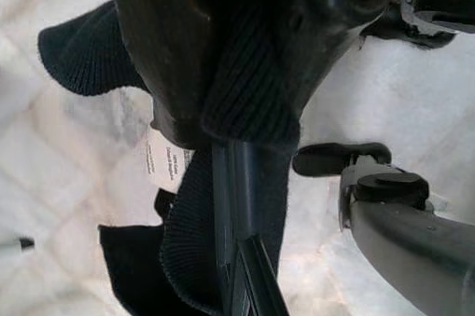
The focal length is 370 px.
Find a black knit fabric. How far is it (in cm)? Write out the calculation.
Pixel: (84, 55)
Edges: (73, 19), (101, 94)
Size in the image = √((101 − 73)² + (94 − 19)²) = 80 px
True size ≈ 2.5 cm
Distance = focal length × true size ÷ size in the image = 370 × 2.5 ÷ 80 = 11.6 cm
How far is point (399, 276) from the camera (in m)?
0.272
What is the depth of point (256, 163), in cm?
9.0
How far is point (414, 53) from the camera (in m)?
0.673
